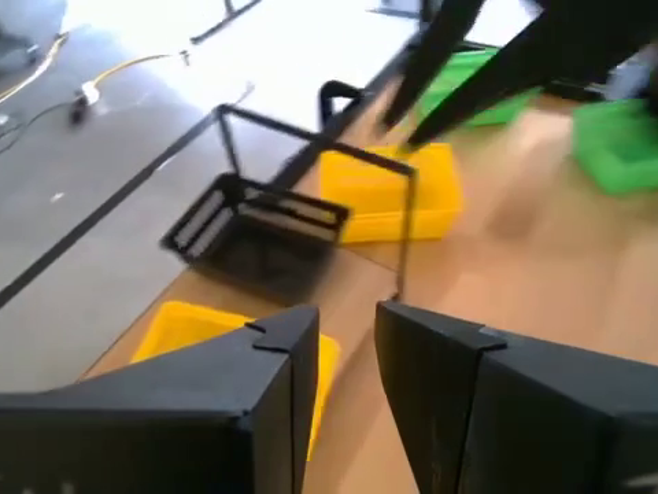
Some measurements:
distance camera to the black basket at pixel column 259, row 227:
0.51 meters
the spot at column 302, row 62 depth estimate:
2.38 meters
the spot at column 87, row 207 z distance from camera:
1.80 meters
